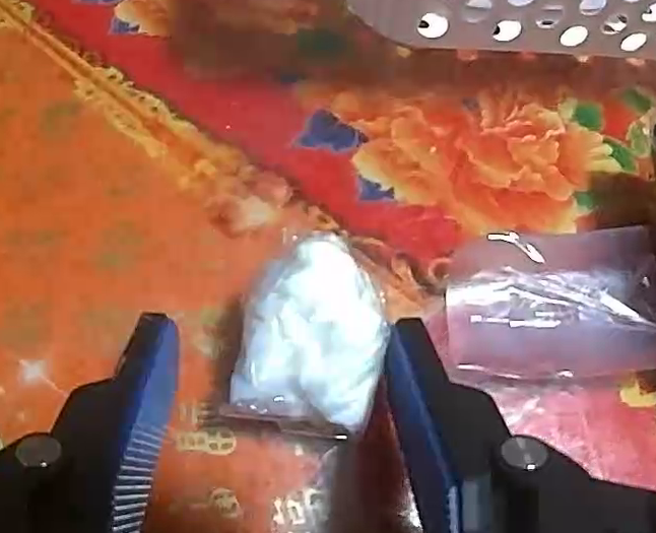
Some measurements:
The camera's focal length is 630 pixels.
Depth estimate for pixel x=136, y=420, please. (in metres) Round it. Tell me briefly. Somewhere near 0.09 m.
In this photo, does pixel x=199, y=503 lie less than 0.076 m from the point the shot was taken from? Write 1 for yes and 0 for no. 0
How much farther than pixel x=460, y=449 is pixel x=362, y=371 from the camera (metres)? Round it. Tell me briefly. Around 0.03 m, I think.
distance camera the white fluffy bag at x=313, y=333
(in metres) Round it. Tell me briefly. 0.12 m from the camera.
